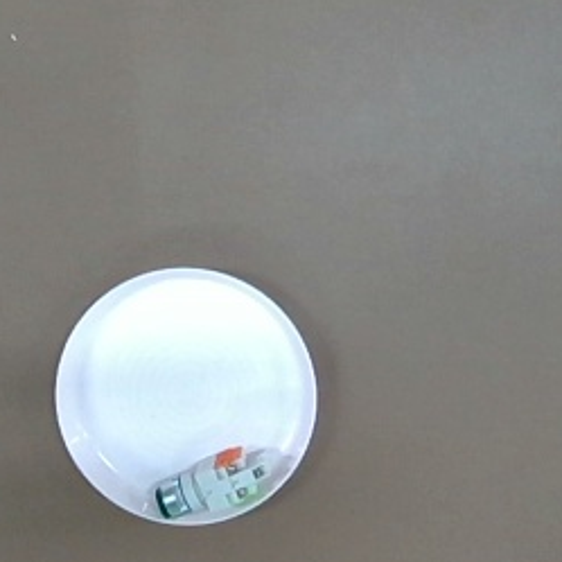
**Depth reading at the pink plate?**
~630 millimetres

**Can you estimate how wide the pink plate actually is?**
~186 millimetres

